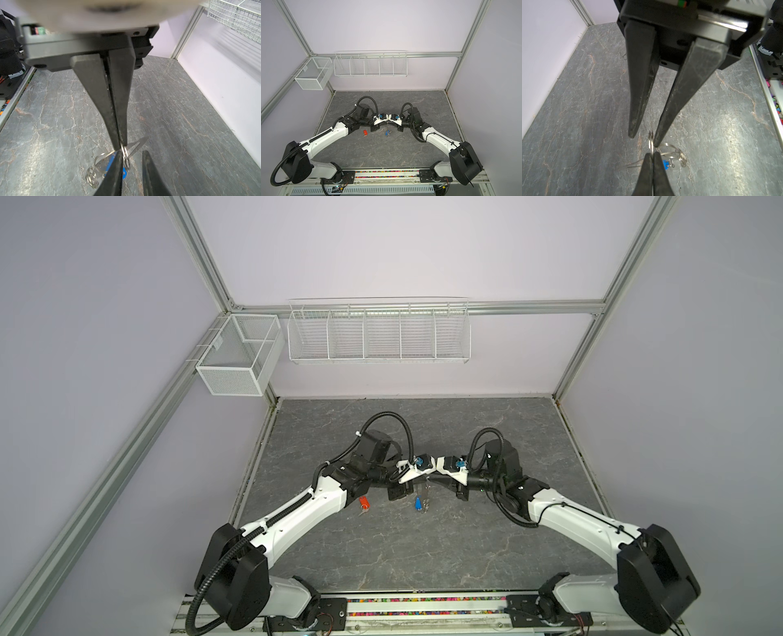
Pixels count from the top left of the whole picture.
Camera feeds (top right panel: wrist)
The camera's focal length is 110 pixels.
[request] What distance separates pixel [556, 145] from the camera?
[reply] 0.326 m
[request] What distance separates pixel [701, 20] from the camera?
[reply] 0.066 m
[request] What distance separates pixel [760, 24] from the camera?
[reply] 0.066 m
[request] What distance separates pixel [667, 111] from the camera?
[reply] 0.083 m
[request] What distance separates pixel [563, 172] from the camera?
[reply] 0.288 m
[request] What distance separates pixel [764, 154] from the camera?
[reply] 0.226 m
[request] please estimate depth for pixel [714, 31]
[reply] 0.065 m
